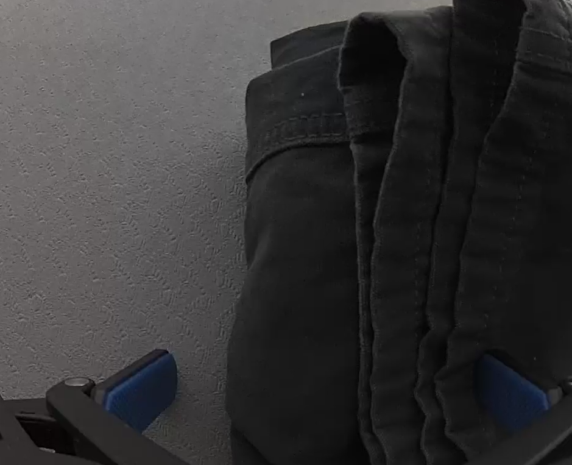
**does the camera sit more than 0.26m from the surface at (474, 110)
(yes/no)**
No

**what is distance of the surface at (364, 294) to the camera
Give it in m.**
0.123m

**Estimate how far the surface at (287, 209) lies from the surface at (353, 417) in the physical scene. Give it in m.**
0.064m

**depth of the surface at (287, 209)
Give it in m.**
0.132m

**Guess how far the surface at (422, 311) is from the lens. Give it in m.**
0.121m

**I want to know how far the surface at (353, 417) is from the camera. Give it in m.**
0.125m

